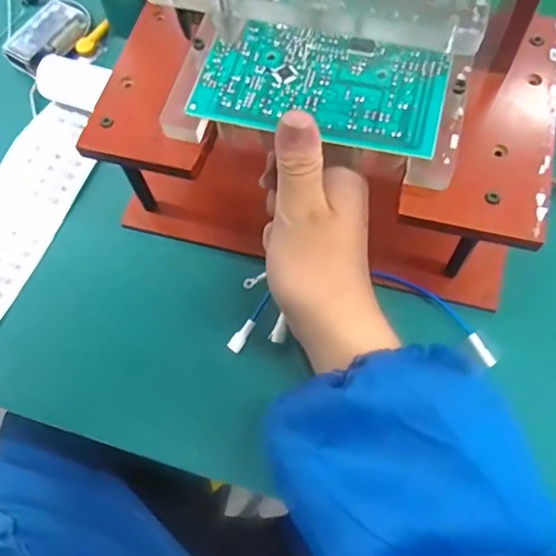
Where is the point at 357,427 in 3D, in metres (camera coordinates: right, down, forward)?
(0.034, 0.064, 0.237)

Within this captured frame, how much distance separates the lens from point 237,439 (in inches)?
13.30

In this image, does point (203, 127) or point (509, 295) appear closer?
point (203, 127)

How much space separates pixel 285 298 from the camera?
28.3 centimetres

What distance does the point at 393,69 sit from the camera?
28.8 centimetres

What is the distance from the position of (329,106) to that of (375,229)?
4.38 inches

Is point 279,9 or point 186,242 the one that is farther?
point 186,242

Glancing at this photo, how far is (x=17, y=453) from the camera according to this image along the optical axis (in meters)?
0.471

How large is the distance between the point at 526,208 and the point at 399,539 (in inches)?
6.55

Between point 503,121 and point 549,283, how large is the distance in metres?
0.122

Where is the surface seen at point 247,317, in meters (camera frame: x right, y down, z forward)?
(-0.020, 0.025, 0.353)

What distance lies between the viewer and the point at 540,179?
0.280 m

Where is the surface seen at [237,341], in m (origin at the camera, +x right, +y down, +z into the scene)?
(-0.026, 0.040, 0.350)

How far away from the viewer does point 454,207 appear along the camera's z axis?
278 mm

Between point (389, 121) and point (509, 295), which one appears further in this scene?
point (509, 295)

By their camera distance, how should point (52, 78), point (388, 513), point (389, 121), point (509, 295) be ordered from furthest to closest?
point (52, 78) → point (509, 295) → point (389, 121) → point (388, 513)

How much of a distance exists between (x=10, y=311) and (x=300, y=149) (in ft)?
0.764

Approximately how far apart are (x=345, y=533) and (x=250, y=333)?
0.148m

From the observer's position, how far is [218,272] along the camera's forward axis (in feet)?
1.219

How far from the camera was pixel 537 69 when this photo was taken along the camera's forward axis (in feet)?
1.014

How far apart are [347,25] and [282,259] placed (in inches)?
4.40

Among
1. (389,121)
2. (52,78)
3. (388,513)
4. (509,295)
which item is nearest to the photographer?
(388,513)

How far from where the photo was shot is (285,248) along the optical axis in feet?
0.923
